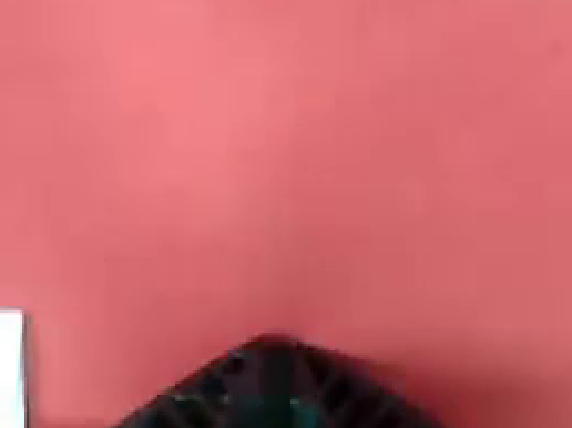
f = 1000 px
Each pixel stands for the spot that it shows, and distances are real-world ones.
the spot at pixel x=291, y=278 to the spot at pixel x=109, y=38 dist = 4 centimetres.
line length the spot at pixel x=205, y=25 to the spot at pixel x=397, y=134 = 3 centimetres.
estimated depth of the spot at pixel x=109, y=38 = 12 centimetres.
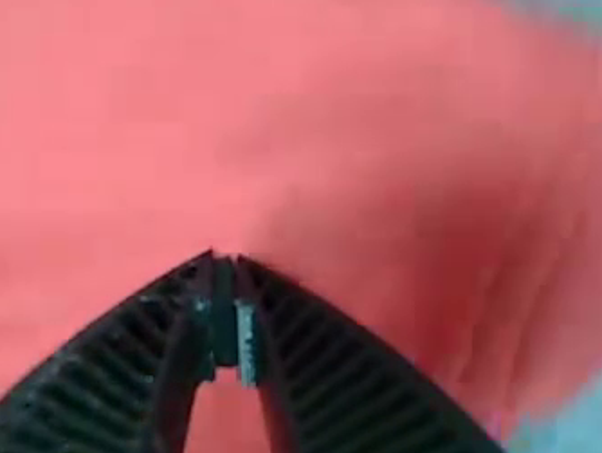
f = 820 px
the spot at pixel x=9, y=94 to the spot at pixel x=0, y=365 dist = 6 centimetres.
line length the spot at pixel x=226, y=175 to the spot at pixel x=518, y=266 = 5 centimetres.
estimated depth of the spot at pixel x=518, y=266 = 15 centimetres.
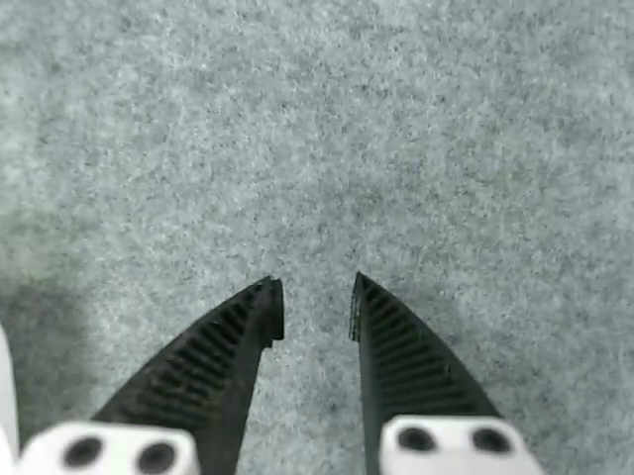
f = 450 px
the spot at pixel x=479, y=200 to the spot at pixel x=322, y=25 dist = 7 centimetres.
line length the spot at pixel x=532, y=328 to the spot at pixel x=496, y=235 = 3 centimetres.
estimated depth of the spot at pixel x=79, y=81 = 13 centimetres.
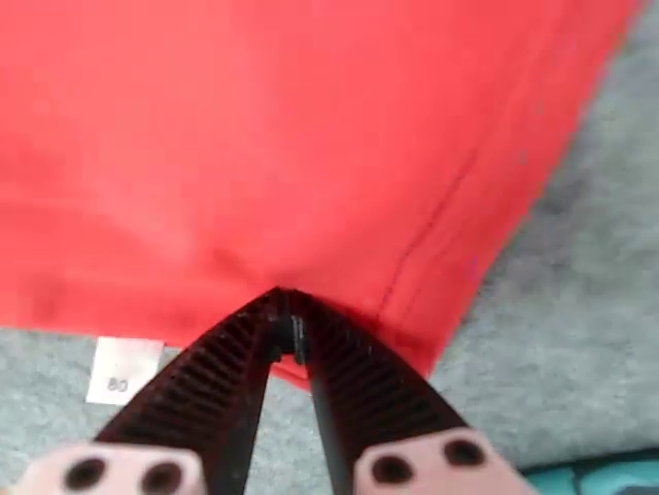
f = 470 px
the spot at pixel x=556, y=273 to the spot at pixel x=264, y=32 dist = 9 centimetres.
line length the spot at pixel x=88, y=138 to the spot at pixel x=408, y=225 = 8 centimetres.
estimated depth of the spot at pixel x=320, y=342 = 11 centimetres.
